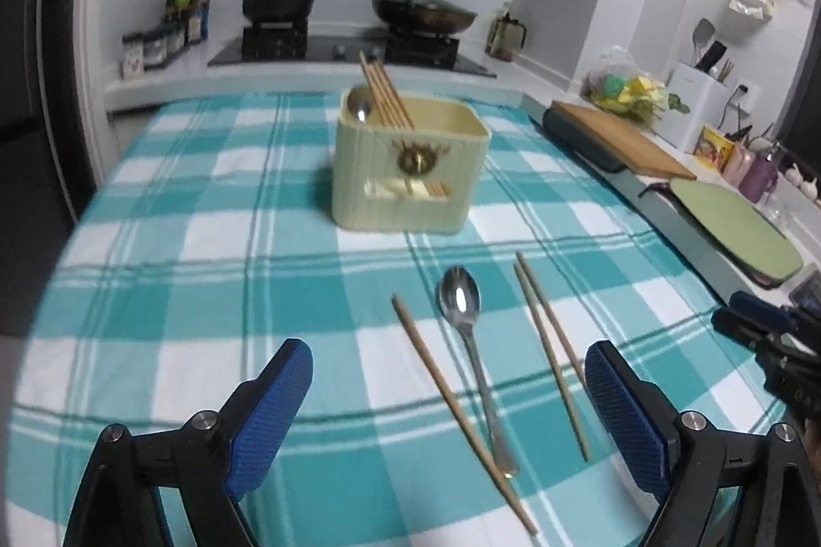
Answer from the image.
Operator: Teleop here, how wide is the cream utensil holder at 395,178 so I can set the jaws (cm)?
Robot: My estimate is 15.5 cm.
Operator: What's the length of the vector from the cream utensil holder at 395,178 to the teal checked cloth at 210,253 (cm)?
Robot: Approximately 21.2 cm.
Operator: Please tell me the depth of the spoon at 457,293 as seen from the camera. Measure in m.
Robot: Its depth is about 0.338 m.
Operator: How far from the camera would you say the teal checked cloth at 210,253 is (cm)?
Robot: About 32.5 cm from the camera.
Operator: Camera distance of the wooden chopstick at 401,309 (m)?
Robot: It's about 0.326 m away.
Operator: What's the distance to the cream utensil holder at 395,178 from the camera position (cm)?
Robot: That's 37.1 cm.
